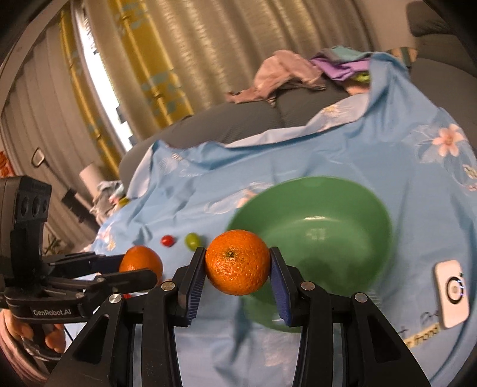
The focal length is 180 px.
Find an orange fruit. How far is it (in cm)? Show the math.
Position in the image: (237, 257)
Edges: (205, 262), (270, 262)
Apparent span = 270 - 205 = 65 px
True span ≈ 3.8 cm
Depth = focal length × true span / apparent span = 180 × 3.8 / 65 = 10.5 cm
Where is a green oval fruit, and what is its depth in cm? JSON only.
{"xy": [193, 239], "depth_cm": 33.4}
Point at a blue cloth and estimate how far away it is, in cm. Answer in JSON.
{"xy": [390, 151], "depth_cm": 36.3}
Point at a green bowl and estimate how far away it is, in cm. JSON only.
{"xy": [330, 227], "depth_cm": 25.6}
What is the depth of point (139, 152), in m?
0.708
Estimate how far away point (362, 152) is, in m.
0.399
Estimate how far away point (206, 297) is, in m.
0.247
